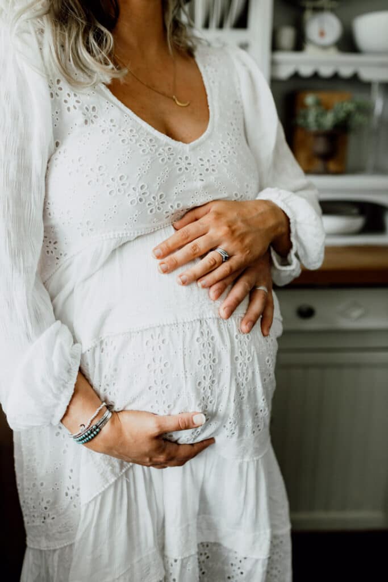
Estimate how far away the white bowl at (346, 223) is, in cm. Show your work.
Edge pixels: (323, 223), (364, 223)
Real size ~ 12.9 cm
Apparent size = 364 - 323 = 41 px
Focal length ~ 520 px
Distance = focal length * real size / apparent size = 520 * 12.9 / 41 = 163.6 cm
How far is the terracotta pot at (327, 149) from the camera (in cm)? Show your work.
Edge pixels: (327, 131), (324, 173)
Real size ~ 14.2 cm
Apparent size = sqrt((327 - 324)**2 + (173 - 131)**2) = 42 px
Distance = focal length * real size / apparent size = 520 * 14.2 / 42 = 175.8 cm
